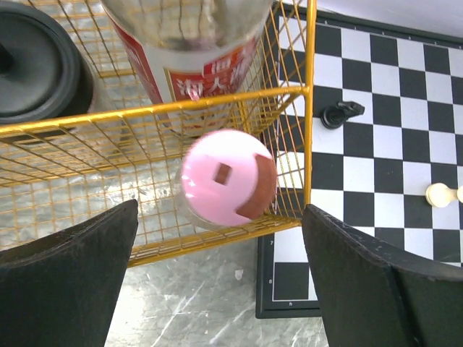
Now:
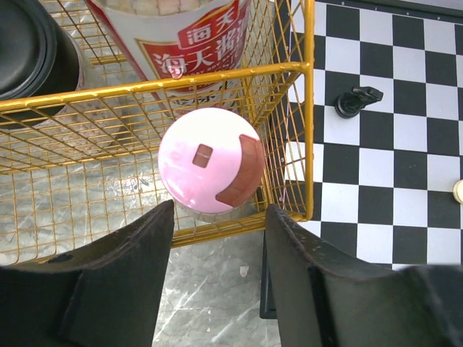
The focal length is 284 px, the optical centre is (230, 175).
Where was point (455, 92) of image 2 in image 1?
[425, 105]
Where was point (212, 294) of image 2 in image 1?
[209, 298]
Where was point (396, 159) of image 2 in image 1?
[376, 166]
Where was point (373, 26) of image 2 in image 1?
[353, 44]
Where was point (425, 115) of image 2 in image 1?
[400, 126]
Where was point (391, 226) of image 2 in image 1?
[373, 228]
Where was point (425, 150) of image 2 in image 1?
[401, 157]
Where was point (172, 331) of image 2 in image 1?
[171, 335]
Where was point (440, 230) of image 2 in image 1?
[416, 230]
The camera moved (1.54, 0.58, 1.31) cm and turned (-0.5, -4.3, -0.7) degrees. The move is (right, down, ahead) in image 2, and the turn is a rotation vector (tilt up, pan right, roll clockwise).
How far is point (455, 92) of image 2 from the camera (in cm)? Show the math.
In image 1: (425, 105)
Lens distortion: small
With the camera's turn undone = (425, 105) rotated by (0.5, 4.3, 0.7) degrees = (460, 101)
Disparity in y = 101 - 92 = 9 px, too small to triangulate
Estimated depth ≈ 28.6 cm
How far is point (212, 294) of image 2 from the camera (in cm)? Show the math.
In image 1: (209, 298)
Lens distortion: small
With the camera's turn undone = (209, 298) rotated by (0.5, 4.3, 0.7) degrees = (229, 295)
Disparity in x = 229 - 212 = 17 px
Pixels from centre = 229 - 230 = -1 px
Depth = (focal length * move right - pixels from centre * move ahead) / disparity = (284 * 1.54 - (-1) * 1.31) / 17 = (437.36 - (-1.31)) / 17 = 438.67 / 17 = 25.8 cm
